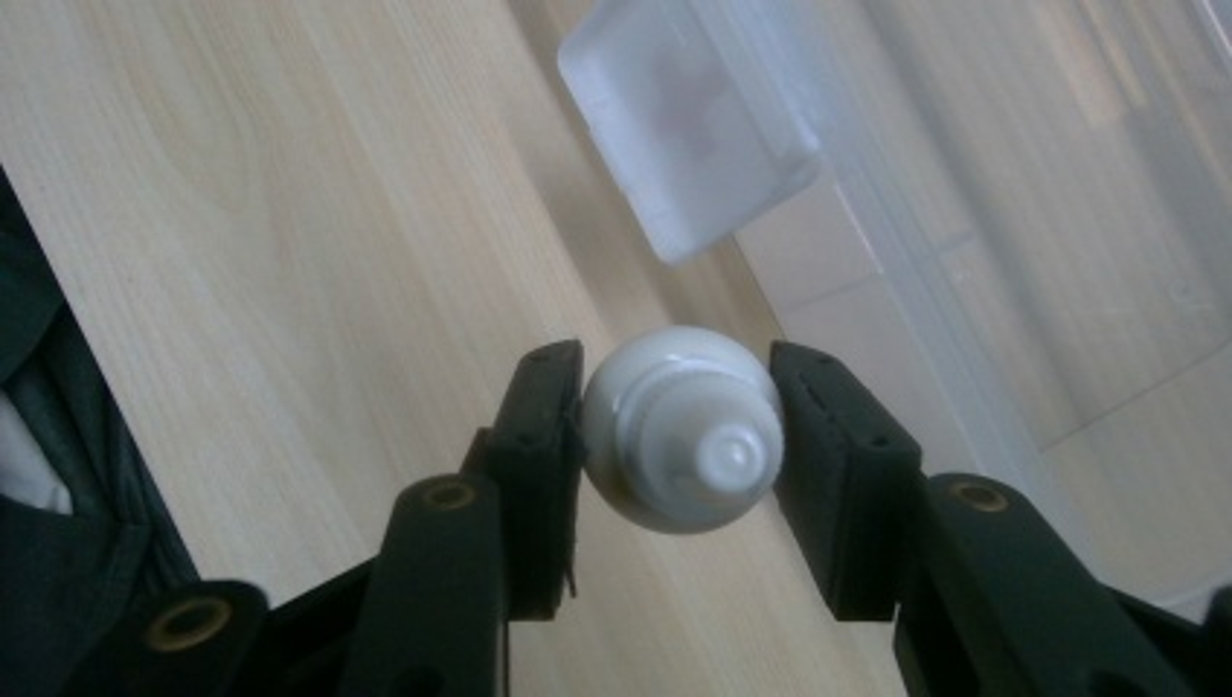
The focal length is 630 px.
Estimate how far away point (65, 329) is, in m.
0.291
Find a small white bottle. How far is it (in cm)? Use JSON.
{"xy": [681, 413], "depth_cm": 7.8}
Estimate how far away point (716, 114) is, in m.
0.157
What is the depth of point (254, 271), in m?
0.214
